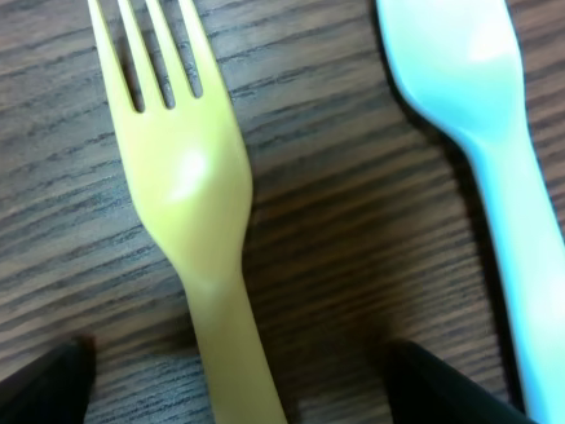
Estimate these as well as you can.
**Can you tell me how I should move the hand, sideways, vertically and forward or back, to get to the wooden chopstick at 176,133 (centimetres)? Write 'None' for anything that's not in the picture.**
None

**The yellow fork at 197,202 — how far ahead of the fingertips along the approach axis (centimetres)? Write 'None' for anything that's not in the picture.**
about 0.5 cm

